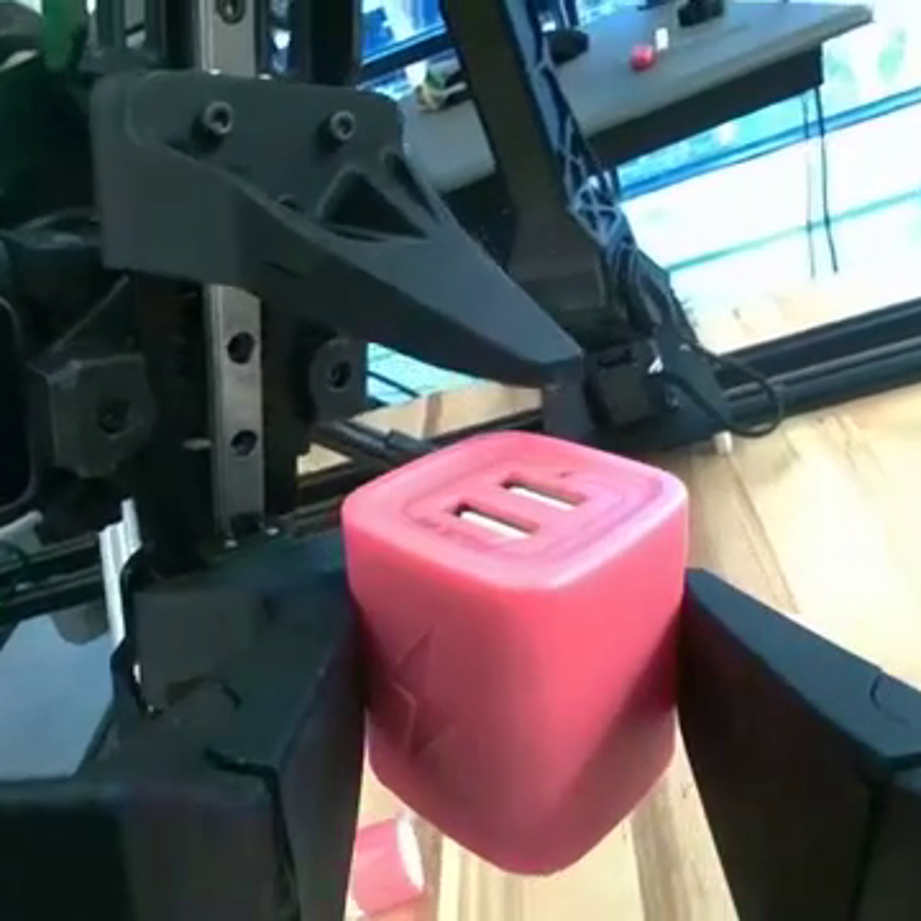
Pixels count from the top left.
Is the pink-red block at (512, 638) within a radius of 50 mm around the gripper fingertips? yes
